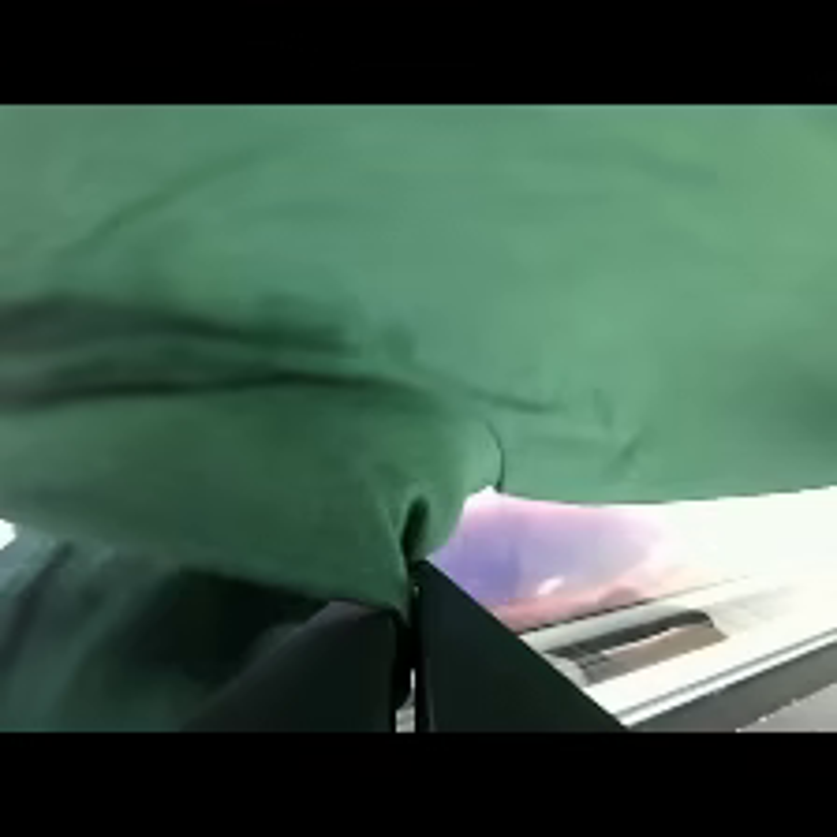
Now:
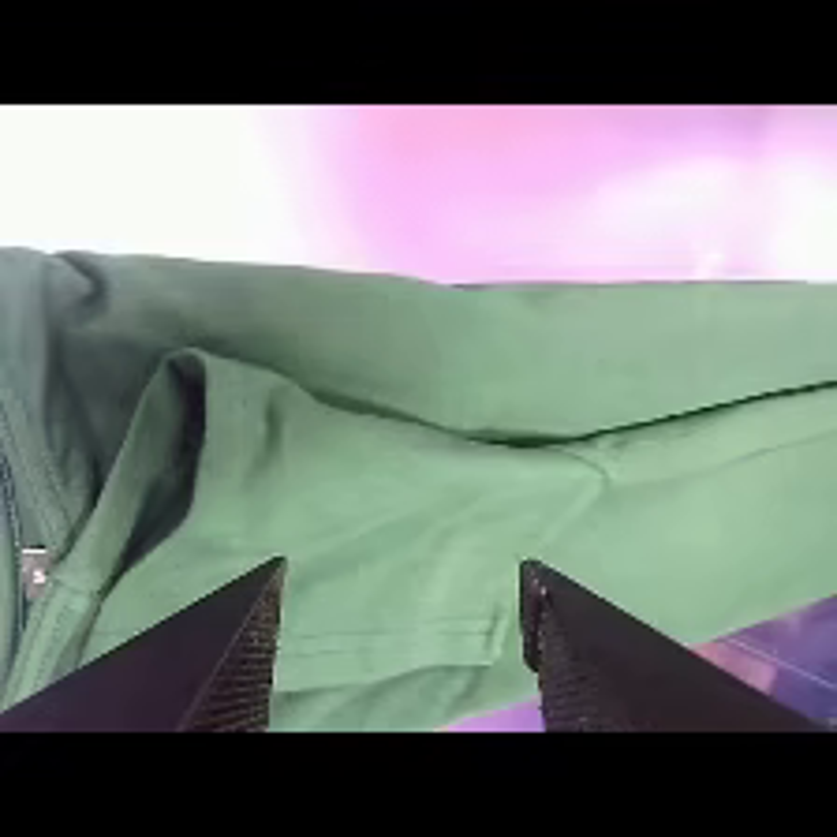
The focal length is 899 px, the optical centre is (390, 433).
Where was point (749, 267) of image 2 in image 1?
out of view
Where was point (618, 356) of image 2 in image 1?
out of view
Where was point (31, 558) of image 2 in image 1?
out of view
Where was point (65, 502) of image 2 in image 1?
out of view
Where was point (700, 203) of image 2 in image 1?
out of view
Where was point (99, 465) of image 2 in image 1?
out of view
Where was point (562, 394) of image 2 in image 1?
out of view
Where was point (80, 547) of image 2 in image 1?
out of view
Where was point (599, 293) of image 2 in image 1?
out of view
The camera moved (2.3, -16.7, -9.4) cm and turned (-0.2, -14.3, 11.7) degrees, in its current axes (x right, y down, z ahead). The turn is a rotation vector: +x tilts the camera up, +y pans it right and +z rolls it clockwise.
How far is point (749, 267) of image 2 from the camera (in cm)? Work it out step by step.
In image 1: out of view, so can't triangulate
Depth ≈ 42.5 cm
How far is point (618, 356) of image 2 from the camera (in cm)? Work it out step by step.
In image 1: out of view, so can't triangulate
Depth ≈ 38.6 cm
